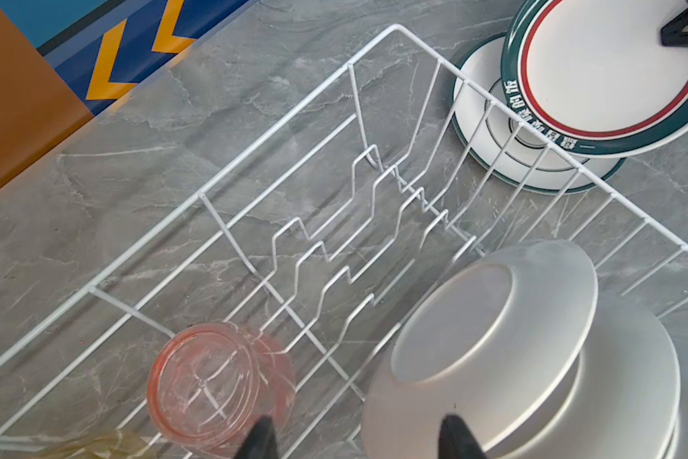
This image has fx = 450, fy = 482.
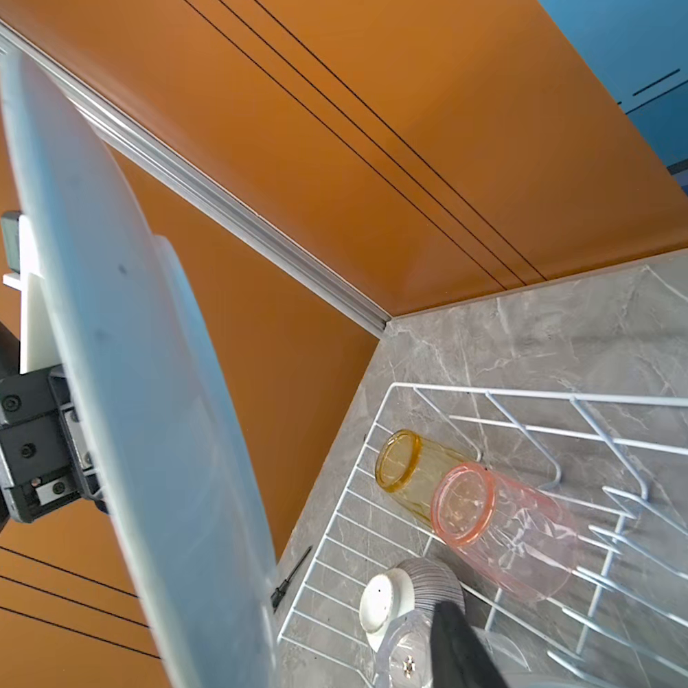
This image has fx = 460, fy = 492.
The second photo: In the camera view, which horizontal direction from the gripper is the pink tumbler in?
right
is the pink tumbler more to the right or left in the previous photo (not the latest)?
left
